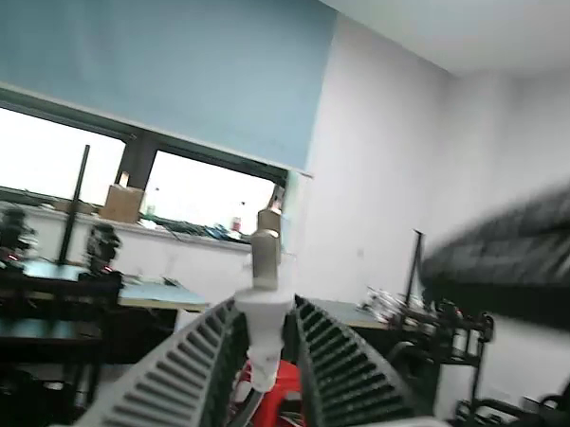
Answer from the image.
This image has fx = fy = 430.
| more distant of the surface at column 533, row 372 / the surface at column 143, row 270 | The surface at column 533, row 372 |
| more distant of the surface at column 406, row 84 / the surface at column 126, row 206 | The surface at column 406, row 84 |
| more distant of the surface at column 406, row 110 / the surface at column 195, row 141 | The surface at column 406, row 110 |
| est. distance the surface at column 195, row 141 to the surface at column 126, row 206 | 43 cm |
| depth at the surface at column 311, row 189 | 241 cm |
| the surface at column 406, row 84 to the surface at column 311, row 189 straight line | 96 cm |
